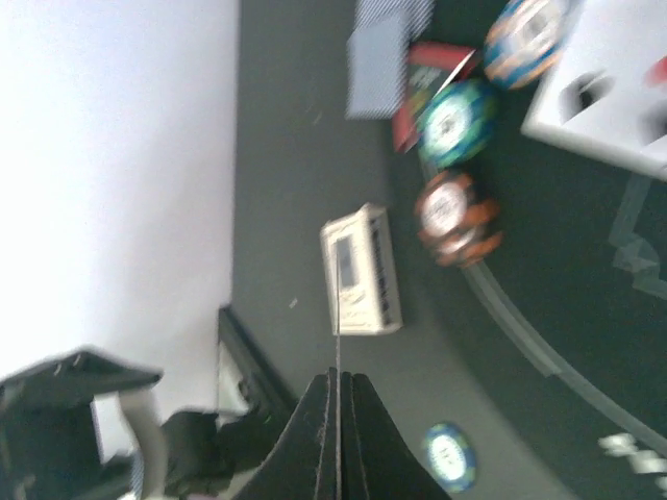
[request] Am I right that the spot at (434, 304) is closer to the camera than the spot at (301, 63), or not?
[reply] yes
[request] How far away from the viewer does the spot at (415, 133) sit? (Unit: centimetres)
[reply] 26.4
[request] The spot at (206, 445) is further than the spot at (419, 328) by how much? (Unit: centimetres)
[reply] 17.6
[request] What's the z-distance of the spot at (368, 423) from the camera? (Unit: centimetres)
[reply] 6.6
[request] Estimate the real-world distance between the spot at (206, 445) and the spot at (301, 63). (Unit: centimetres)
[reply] 42.6
